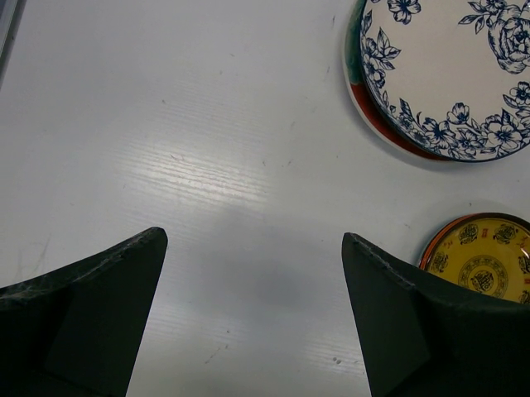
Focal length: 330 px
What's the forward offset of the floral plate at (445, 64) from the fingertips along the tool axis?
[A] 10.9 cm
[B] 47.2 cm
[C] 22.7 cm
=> [C] 22.7 cm
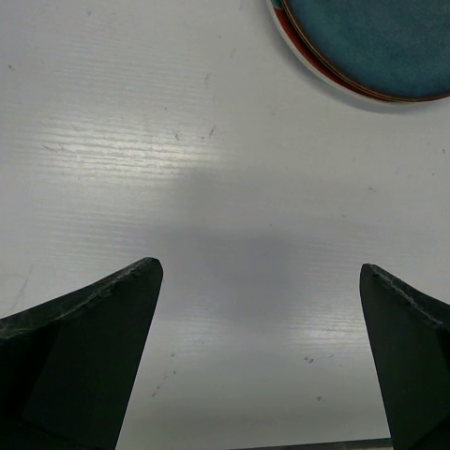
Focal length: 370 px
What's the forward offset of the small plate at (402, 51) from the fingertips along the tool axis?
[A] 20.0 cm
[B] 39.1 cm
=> [A] 20.0 cm
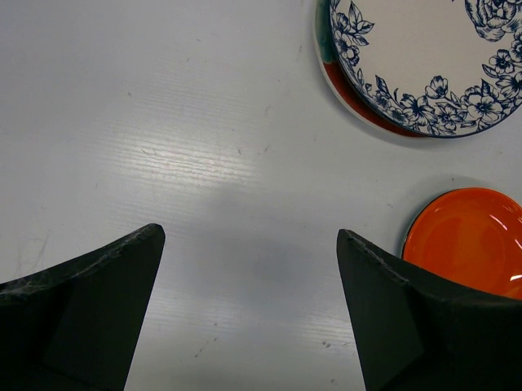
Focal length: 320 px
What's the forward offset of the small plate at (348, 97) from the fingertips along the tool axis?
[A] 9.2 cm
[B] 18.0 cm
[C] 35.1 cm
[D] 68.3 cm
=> [B] 18.0 cm
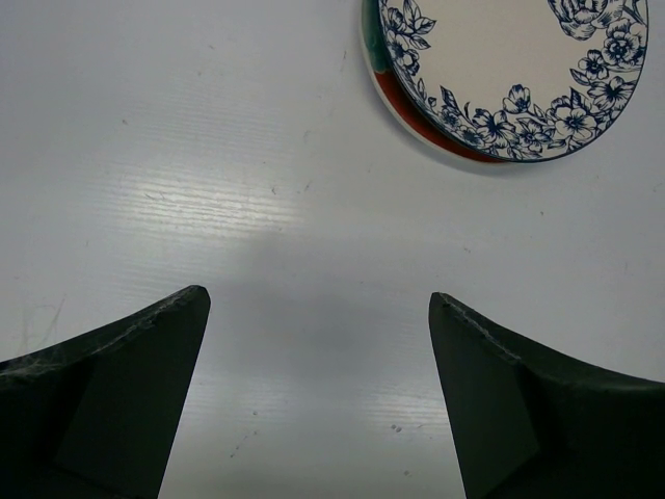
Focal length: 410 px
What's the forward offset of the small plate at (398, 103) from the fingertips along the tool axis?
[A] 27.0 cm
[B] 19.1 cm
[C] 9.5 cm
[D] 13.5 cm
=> [B] 19.1 cm
